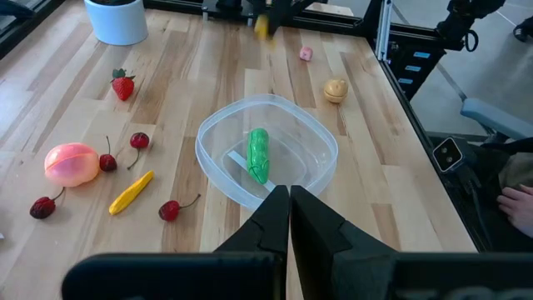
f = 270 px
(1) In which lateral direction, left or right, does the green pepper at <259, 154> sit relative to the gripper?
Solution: Easy: left.
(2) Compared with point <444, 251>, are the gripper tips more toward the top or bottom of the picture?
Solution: The gripper tips are closer to the top edge than point <444, 251>.
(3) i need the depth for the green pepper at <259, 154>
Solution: 0.369 m, roughly.
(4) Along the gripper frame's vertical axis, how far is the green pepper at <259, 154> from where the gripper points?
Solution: It's 0.073 m down in the gripper's frame.
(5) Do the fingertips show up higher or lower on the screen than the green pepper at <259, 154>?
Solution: The fingertips are lower in the photo.
